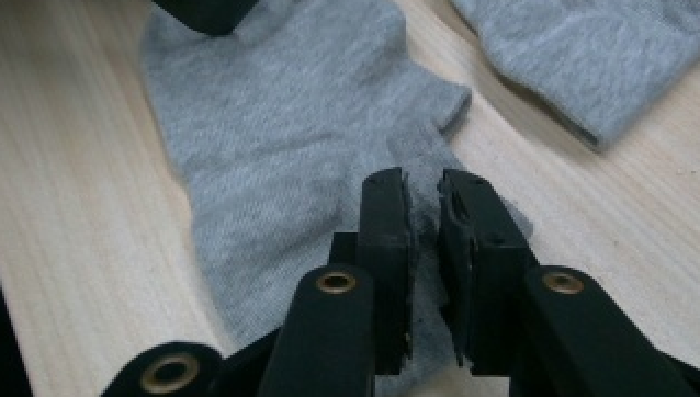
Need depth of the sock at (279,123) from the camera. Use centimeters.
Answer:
13.4 cm
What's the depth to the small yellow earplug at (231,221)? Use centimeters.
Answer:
The camera can't see the small yellow earplug from here.
